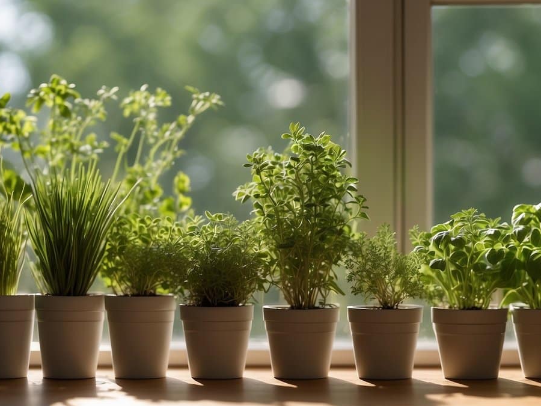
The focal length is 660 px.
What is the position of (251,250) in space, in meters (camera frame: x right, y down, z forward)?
(-0.04, 0.09, 1.26)

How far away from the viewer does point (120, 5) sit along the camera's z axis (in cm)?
163

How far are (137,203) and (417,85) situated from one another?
0.67 metres

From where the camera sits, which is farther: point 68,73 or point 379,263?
point 68,73

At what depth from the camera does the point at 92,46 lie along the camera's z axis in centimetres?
163

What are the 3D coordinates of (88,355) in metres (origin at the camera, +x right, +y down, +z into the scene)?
(-0.33, 0.28, 1.23)

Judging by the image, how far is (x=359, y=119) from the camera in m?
1.48

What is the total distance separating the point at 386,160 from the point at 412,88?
6.8 inches

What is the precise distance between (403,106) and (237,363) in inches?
26.7

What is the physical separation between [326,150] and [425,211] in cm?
36

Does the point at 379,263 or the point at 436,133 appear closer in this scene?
the point at 379,263

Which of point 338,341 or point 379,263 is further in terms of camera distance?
point 338,341

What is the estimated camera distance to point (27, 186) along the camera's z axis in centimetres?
141

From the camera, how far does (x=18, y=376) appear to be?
1.24 meters

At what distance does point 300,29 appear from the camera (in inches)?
62.6

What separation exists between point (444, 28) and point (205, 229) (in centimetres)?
75

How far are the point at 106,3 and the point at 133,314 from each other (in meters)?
0.80

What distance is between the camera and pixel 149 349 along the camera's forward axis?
4.03 feet

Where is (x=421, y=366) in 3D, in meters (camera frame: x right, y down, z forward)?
(0.33, 0.35, 1.42)

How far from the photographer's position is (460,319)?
46.4 inches

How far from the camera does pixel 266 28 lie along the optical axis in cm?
160
